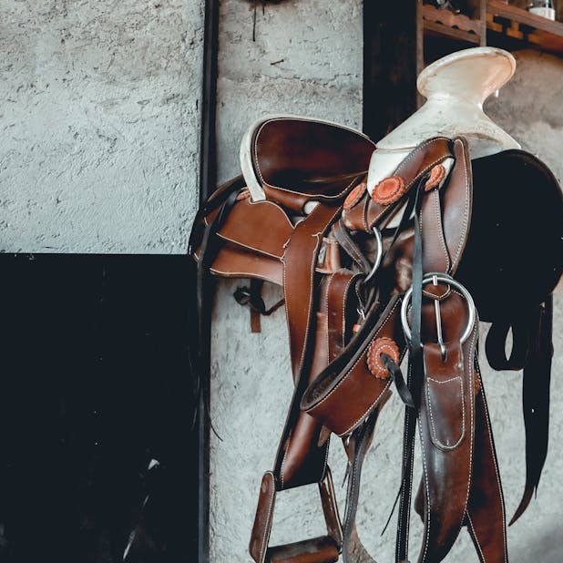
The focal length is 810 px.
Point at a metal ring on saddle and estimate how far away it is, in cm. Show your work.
Position in the image: (437, 307)
Opposite edges: (403, 296), (475, 317)
Size in pixels = sqrt((475 - 403)^2 + (317 - 296)^2) = 75 px
Actual size: about 9.7 cm
Distance from the camera = focal length * actual size / size in pixels = 810 * 9.7 / 75 = 104.8 cm
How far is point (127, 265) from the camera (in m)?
1.494
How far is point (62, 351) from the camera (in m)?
1.434
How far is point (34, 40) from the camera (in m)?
1.475
